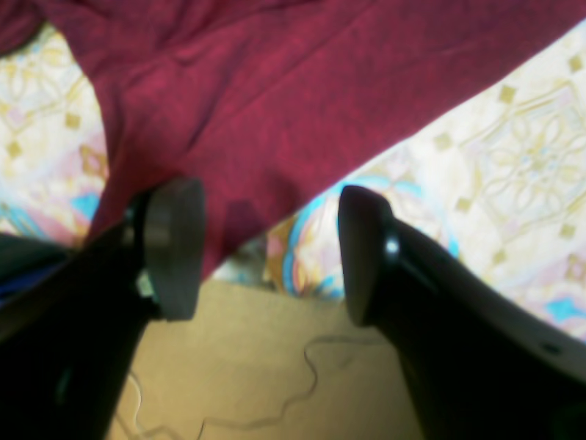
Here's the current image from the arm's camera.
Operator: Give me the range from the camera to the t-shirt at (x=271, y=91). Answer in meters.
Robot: 0.155 m
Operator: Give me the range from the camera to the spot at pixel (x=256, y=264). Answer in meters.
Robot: 0.172 m
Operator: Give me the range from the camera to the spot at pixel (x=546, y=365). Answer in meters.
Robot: 0.050 m
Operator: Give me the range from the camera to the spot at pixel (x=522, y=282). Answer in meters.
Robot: 0.180 m
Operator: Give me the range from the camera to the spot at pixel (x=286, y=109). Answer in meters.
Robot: 0.157 m
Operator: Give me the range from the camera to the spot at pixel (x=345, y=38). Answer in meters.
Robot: 0.152 m
